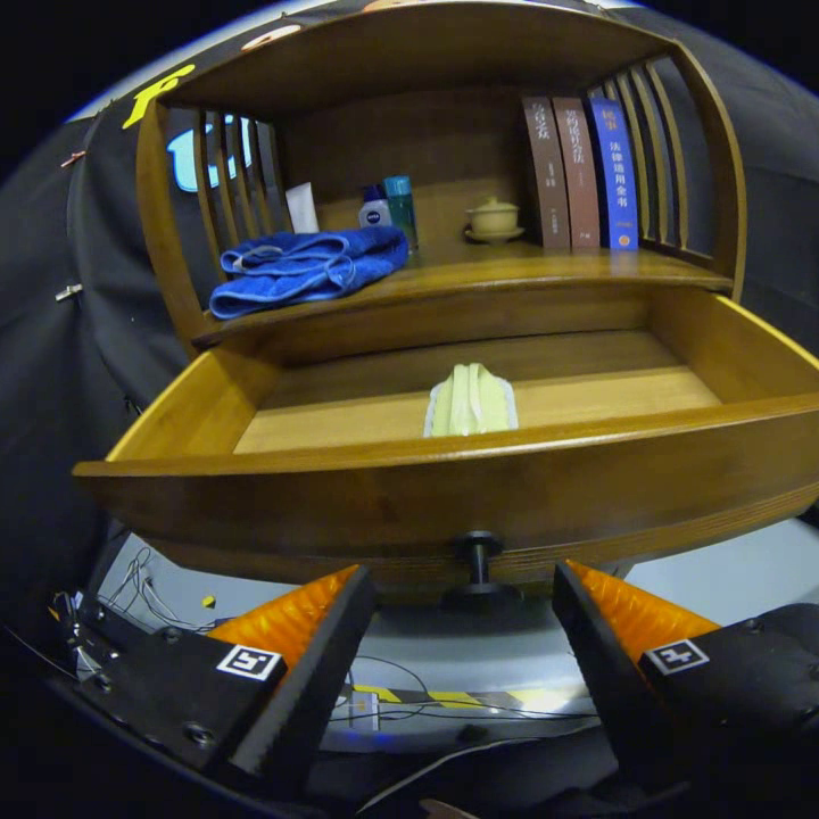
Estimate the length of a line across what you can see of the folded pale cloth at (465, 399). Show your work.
Real span ~ 7.0 cm
Opposite edges: (429, 402), (514, 396)
Apparent span = sqrt((514 - 429)**2 + (402 - 396)**2) = 85 px
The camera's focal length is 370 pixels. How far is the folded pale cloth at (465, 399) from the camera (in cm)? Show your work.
Depth = focal length * real span / apparent span = 370 * 7.0 / 85 = 30.5 cm
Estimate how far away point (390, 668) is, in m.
0.523
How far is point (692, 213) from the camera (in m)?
0.301
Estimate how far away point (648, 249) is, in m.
0.380
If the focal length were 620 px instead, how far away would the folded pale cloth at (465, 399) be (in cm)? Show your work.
Depth = focal length * real span / apparent span = 620 * 7.0 / 85 = 51.1 cm
